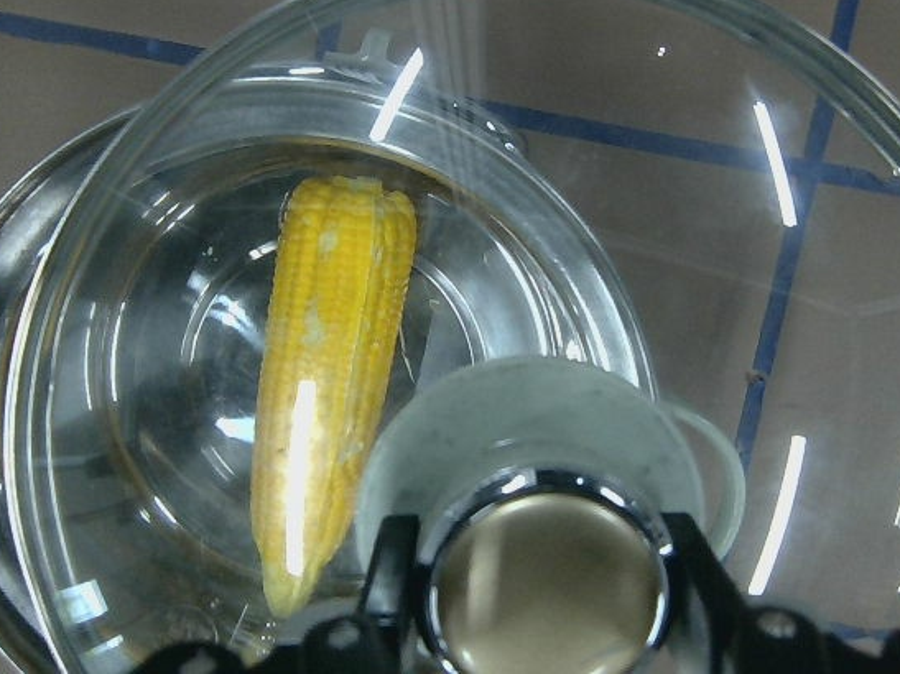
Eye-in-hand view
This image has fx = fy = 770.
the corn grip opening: 4.7 centimetres
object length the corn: 17.6 centimetres
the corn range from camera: 28.5 centimetres
